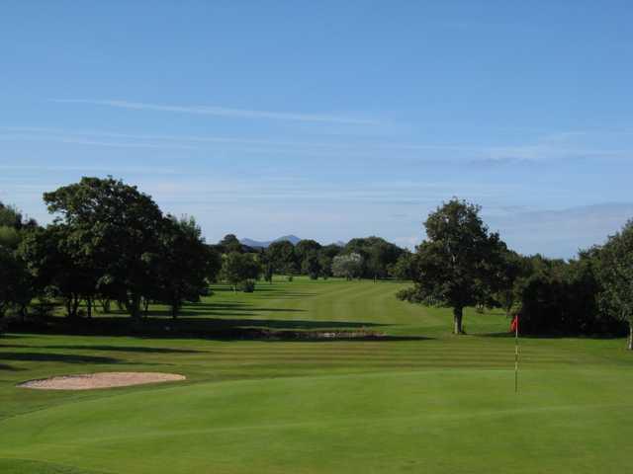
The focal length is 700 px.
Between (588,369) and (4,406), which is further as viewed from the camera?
(588,369)

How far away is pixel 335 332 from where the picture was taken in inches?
2712

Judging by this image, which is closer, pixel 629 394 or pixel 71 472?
pixel 71 472

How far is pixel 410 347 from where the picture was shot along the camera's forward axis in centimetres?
5350

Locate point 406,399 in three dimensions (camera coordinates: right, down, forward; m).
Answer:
(2.94, 5.35, 23.17)

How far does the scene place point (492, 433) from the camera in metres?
17.3

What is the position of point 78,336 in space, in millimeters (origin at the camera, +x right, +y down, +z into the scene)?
(-20558, 8591, 60906)

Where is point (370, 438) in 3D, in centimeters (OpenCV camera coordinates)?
(130, 489, 1705)

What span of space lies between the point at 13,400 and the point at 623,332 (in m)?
56.0

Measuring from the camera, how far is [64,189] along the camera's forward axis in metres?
69.4

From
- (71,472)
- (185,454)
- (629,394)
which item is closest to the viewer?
(71,472)

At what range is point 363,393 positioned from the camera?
2462 cm

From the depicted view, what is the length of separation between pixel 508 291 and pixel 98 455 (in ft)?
184

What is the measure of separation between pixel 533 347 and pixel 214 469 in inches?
1802

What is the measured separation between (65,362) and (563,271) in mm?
47722

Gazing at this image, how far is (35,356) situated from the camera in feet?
142

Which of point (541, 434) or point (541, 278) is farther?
point (541, 278)

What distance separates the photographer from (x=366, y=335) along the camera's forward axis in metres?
66.8

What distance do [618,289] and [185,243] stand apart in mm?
40473

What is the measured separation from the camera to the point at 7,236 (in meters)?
67.7

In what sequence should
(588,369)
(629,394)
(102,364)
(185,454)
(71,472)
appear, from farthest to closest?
(102,364) > (588,369) > (629,394) > (185,454) > (71,472)

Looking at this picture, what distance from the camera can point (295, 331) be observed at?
68.7 meters

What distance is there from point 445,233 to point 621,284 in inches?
650
